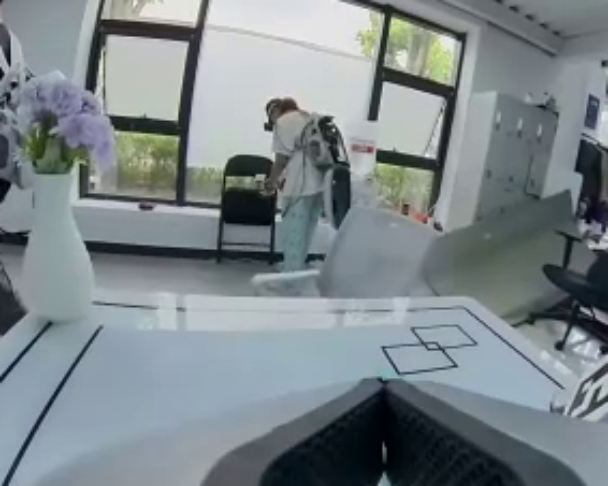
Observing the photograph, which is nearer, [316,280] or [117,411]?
[117,411]

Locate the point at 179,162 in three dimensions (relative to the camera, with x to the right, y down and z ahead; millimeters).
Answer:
(-1128, -701, 2869)

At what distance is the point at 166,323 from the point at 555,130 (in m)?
3.717

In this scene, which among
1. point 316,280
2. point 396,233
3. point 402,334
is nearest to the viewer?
point 402,334

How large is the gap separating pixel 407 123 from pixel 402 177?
586 millimetres

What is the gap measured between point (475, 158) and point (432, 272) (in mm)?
1205

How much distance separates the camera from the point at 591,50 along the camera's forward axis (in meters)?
2.243

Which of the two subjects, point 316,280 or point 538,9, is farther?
point 538,9

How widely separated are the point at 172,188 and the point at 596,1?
14.020 feet

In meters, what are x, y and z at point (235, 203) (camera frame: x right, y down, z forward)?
(-0.574, -0.325, 2.725)

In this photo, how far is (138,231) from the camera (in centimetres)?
277.7

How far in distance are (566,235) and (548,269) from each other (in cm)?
33.1

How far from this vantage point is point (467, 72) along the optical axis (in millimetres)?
2836

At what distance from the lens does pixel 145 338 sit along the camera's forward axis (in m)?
0.438

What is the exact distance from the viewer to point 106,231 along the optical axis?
2.724 m

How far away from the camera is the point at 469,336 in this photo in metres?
0.504

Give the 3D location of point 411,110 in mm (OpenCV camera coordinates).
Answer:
(1095, -1402, 3117)

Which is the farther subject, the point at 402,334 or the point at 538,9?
the point at 538,9

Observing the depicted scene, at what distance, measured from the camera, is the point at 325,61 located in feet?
9.243

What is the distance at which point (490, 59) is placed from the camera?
2.712 metres

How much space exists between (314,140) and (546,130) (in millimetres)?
2507

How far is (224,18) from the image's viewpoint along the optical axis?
257.1 centimetres

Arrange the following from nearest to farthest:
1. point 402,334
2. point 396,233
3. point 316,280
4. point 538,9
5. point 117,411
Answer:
point 117,411
point 402,334
point 396,233
point 316,280
point 538,9
